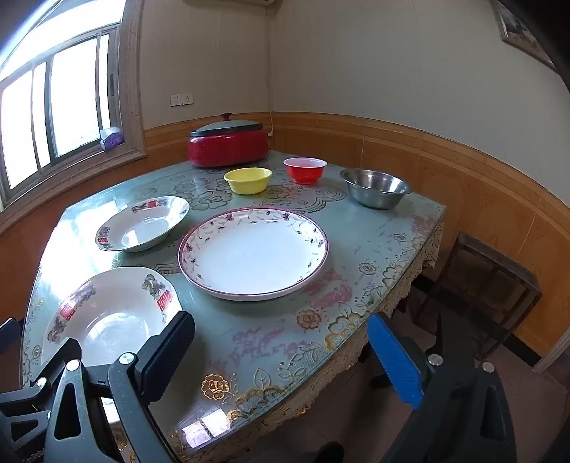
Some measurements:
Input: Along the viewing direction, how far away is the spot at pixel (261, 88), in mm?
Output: 1480 mm
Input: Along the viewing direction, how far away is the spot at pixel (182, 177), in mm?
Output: 672 mm
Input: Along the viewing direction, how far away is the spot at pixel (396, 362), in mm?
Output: 73 mm
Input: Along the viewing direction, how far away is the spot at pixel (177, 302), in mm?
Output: 200 mm
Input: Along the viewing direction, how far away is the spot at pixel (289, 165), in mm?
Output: 549 mm
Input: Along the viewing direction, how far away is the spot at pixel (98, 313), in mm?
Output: 203 mm
